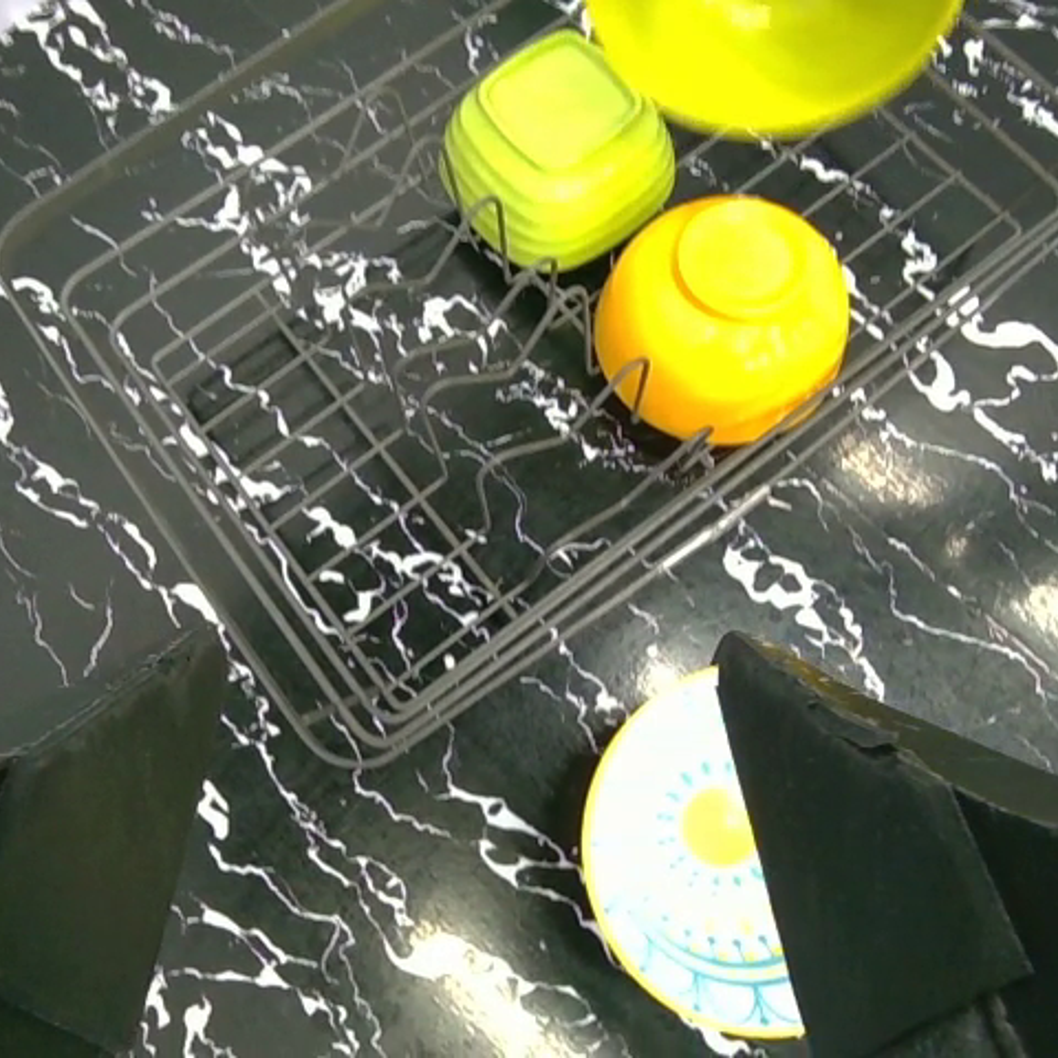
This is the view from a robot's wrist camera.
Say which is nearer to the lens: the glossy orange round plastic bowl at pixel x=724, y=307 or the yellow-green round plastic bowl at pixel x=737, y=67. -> the yellow-green round plastic bowl
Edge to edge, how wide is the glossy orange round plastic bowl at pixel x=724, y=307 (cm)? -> roughly 10.1 centimetres
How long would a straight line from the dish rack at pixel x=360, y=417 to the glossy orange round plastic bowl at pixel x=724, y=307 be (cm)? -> roughly 17.7 centimetres
